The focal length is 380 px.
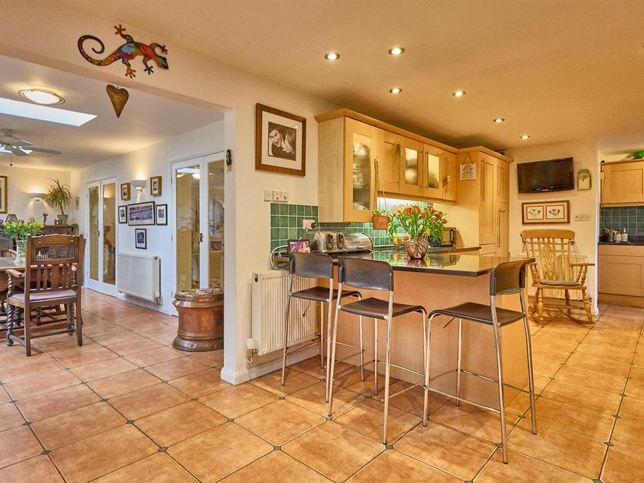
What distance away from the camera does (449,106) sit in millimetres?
3806

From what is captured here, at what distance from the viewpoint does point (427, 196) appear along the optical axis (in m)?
4.41

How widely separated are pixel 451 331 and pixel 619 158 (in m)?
5.50

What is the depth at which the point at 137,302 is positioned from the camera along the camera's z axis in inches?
223

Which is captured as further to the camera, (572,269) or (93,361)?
(572,269)

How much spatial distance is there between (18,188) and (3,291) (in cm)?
418

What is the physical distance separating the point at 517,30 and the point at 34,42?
2.67 metres

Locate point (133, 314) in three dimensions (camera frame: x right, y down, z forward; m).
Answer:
(-2.50, 0.96, 5.03)

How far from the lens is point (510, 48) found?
2.57 meters

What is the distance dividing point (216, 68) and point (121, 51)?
2.16ft

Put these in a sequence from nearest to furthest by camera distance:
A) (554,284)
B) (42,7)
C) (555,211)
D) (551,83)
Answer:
(42,7), (551,83), (554,284), (555,211)

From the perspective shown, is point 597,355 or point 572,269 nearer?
point 597,355

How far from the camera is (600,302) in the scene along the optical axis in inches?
232

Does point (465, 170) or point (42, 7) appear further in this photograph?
point (465, 170)

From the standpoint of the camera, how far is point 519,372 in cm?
276

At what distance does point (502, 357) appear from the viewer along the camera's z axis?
2516mm

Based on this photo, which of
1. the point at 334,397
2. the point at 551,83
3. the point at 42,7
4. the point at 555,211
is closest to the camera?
the point at 42,7

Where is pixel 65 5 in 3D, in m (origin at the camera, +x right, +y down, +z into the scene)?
(-1.35, -1.24, 1.99)

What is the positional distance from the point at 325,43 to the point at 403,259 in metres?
1.56

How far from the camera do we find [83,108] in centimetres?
379

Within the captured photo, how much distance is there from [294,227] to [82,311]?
12.1 feet

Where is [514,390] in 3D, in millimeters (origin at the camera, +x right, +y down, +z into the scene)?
(1295, 1007, 2623)

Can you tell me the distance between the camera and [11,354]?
343cm
